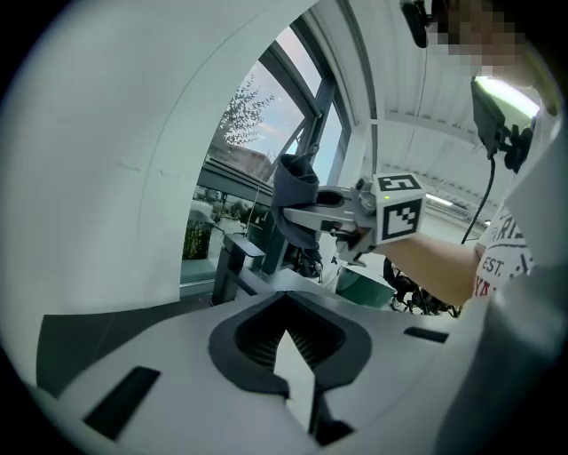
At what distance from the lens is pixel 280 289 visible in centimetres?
46.7

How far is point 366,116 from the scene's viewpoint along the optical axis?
1406 mm

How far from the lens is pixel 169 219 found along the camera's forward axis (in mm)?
215

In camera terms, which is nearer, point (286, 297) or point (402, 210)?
point (286, 297)

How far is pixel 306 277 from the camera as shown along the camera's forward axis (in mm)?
1435

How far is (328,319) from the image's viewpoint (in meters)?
0.06

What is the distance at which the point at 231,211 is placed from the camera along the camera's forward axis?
2.553 feet

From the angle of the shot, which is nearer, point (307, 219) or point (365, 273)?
point (307, 219)

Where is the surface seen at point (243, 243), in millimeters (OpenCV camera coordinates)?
(-81, 35, 261)

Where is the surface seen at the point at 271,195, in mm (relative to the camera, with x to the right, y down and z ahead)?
(-83, -195, 833)

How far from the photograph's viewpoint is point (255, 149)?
687 millimetres

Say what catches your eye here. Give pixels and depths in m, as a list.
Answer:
- cloth [292,200]: 0.177 m
- faucet [225,266]: 0.261 m

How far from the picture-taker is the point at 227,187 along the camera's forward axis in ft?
1.91

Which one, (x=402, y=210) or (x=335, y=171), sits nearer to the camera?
(x=402, y=210)

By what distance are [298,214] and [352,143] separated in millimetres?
2076

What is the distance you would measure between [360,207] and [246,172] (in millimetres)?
607

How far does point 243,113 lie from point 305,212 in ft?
2.32

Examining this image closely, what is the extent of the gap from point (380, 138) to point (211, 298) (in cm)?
298.1
